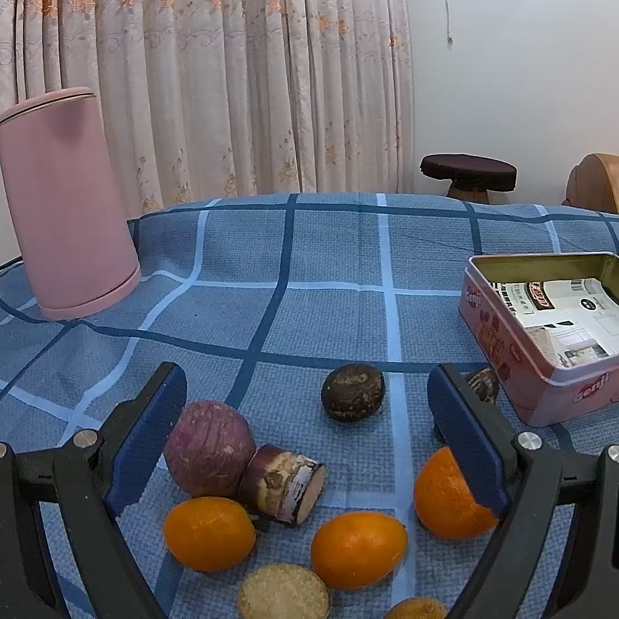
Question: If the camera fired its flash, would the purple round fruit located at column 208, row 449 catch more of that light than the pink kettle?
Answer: yes

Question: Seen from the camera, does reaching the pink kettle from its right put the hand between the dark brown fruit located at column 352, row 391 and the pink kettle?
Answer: yes

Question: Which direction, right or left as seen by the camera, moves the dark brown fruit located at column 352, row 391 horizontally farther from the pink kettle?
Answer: right

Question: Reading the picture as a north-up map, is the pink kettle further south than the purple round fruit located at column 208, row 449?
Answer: no

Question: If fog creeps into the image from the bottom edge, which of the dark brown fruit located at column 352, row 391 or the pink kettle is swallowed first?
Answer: the dark brown fruit

